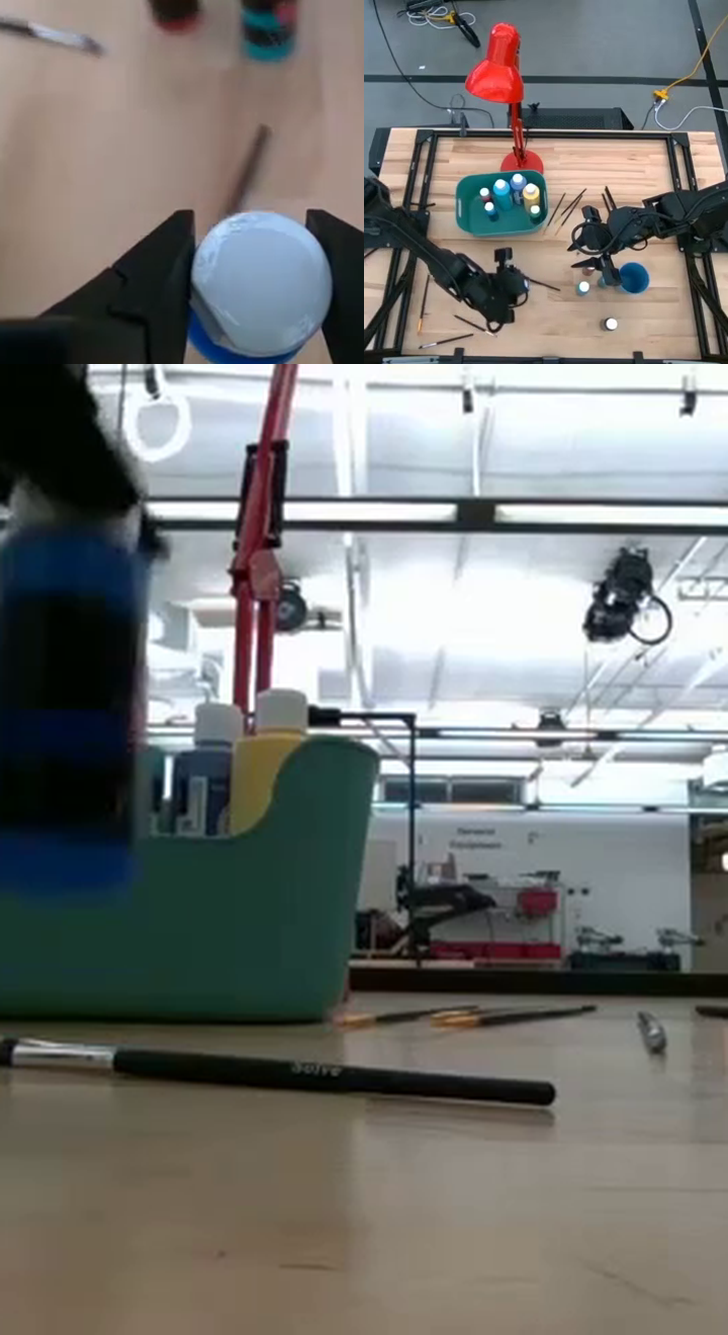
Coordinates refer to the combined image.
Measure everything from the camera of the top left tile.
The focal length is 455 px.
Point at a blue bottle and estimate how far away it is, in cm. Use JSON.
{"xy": [257, 296], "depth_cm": 8.5}
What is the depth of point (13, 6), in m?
0.318
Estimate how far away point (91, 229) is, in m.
0.246
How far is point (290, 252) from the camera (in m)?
0.088
